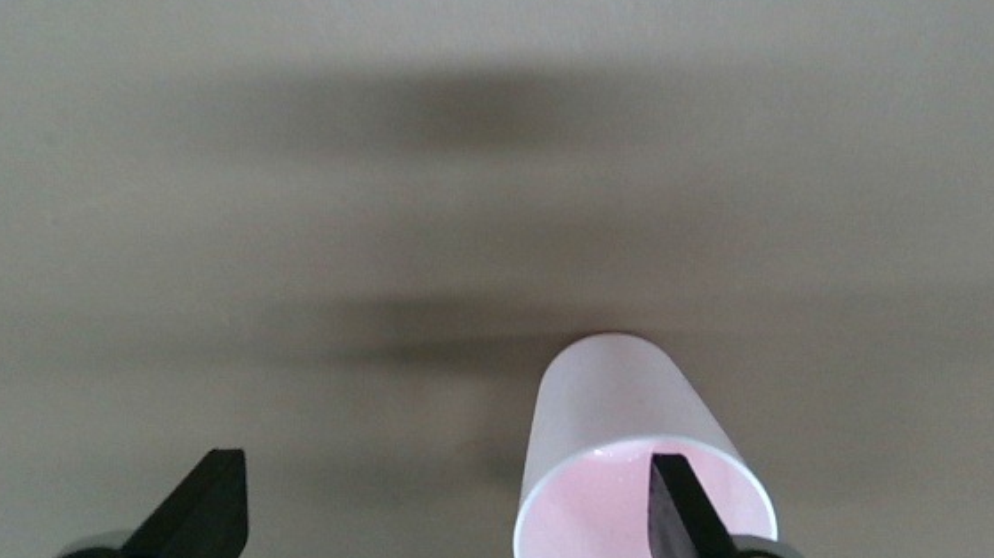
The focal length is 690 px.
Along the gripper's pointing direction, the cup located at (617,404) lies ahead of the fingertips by 4 centimeters.
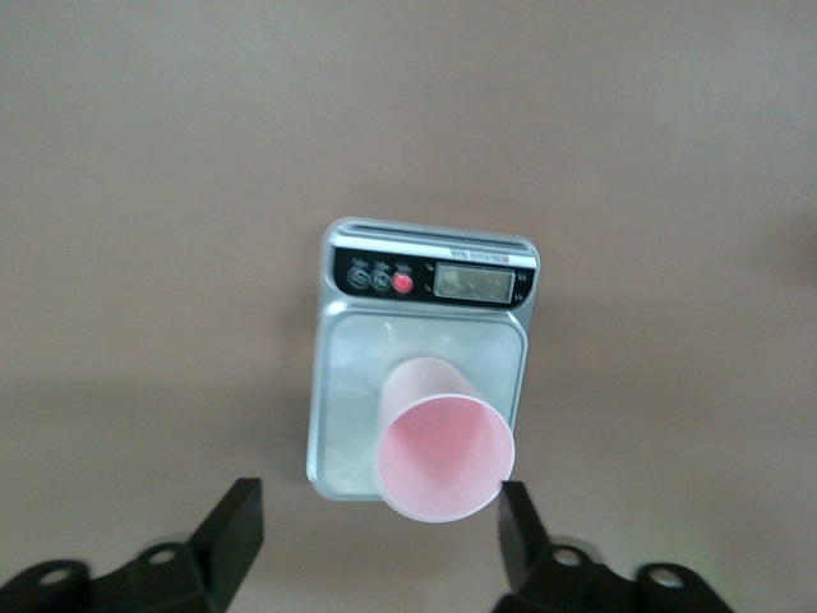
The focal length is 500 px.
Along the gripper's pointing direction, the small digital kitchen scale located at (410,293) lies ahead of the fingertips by 18 centimeters.
